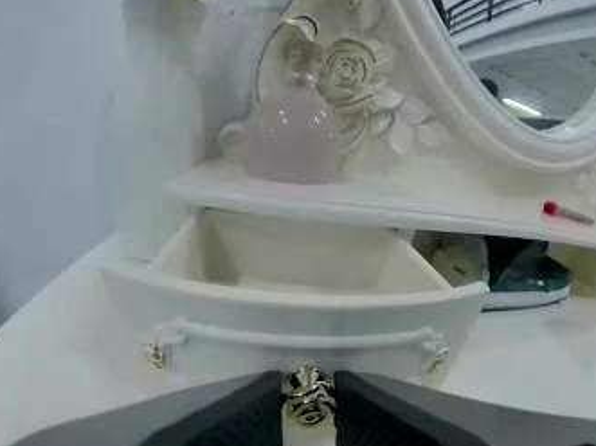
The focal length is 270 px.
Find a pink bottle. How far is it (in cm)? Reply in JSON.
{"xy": [292, 128], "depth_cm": 19.0}
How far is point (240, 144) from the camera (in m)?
0.266
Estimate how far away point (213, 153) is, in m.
0.269
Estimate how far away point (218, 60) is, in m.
0.258
